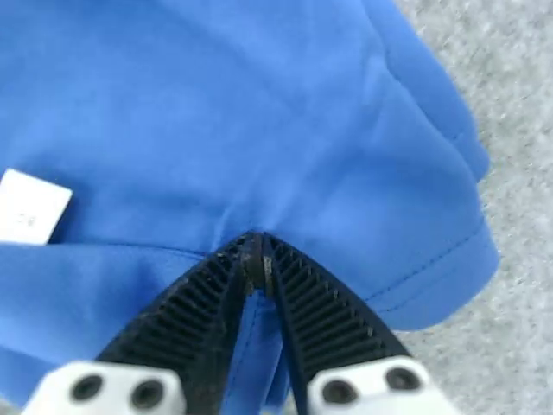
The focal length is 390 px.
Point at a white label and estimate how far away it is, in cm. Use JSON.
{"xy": [30, 208], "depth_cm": 12.2}
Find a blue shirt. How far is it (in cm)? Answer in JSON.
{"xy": [260, 113], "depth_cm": 12.9}
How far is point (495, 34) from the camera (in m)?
0.14
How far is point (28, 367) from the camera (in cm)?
12.8
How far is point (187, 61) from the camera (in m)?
0.12
